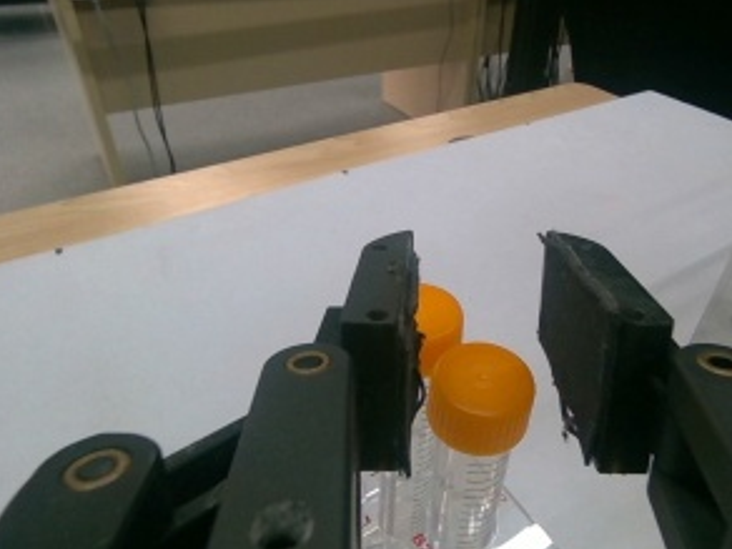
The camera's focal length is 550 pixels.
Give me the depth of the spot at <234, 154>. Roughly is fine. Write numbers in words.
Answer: Seventy-nine inches
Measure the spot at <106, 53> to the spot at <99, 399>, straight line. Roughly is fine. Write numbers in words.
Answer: Fifty-four inches
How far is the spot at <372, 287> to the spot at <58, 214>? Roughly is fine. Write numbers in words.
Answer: Sixteen inches
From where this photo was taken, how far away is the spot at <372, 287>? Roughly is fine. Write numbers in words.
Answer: Three inches
